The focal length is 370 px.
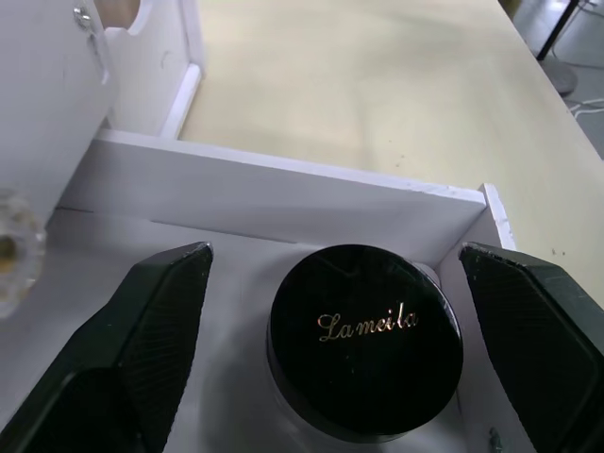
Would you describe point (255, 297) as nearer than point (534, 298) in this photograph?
No

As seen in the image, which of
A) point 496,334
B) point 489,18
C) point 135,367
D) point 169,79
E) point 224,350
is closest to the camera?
point 135,367

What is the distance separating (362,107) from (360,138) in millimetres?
30

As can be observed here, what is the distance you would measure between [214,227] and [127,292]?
73 millimetres

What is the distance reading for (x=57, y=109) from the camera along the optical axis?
0.080 m

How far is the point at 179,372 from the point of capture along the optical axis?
0.072m

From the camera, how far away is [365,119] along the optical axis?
0.736 feet

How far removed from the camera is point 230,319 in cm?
12.4

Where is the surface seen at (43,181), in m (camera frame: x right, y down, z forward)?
(-0.053, -0.009, 0.076)

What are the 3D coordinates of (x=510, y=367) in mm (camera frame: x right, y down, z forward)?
(41, 28, 72)

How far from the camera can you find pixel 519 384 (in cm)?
6.9

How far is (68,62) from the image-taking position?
0.273ft

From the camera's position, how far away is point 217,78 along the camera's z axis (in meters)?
0.240

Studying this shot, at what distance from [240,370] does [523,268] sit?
3.27 inches

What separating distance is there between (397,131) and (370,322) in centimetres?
16.4

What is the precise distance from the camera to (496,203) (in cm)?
11.8

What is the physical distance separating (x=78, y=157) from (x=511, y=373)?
10.7 centimetres

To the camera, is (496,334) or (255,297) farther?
(255,297)

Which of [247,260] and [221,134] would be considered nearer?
[247,260]

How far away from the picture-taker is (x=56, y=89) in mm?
79

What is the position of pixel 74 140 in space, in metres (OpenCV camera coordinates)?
(-0.054, -0.020, 0.087)

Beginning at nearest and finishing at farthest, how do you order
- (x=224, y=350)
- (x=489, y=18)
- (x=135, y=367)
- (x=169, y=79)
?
(x=135, y=367) < (x=224, y=350) < (x=169, y=79) < (x=489, y=18)
